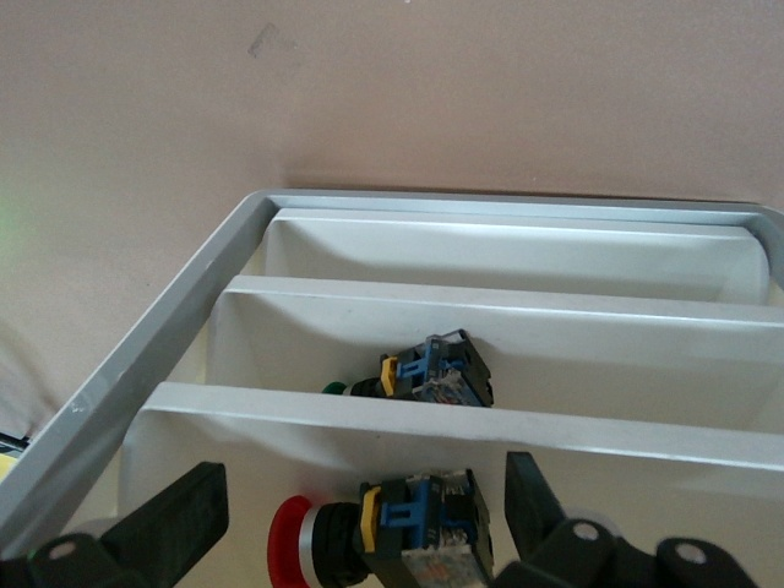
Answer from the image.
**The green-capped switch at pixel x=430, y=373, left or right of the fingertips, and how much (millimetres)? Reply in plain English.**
Laterally, the green-capped switch at pixel x=430, y=373 lies away from the gripper tips by 25 millimetres to the right.

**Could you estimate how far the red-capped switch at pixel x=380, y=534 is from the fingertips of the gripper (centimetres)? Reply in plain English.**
Distance from the claw tips to the red-capped switch at pixel x=380, y=534 is estimated at 1.8 centimetres.

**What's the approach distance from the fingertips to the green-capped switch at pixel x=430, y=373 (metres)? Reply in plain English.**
Measured along the approach axis, the fingertips are short of the green-capped switch at pixel x=430, y=373 by 0.043 metres.

